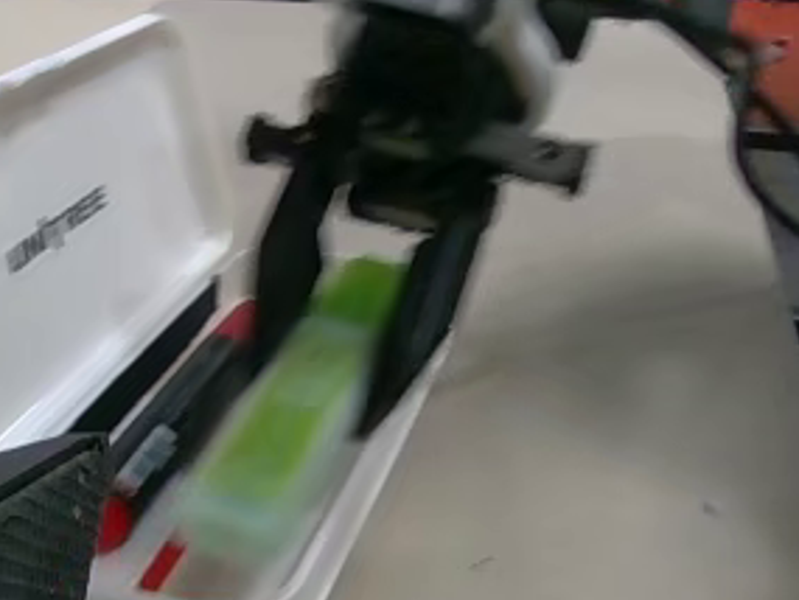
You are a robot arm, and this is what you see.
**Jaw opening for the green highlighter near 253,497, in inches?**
1.0 inches

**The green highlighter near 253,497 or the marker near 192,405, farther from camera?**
The marker

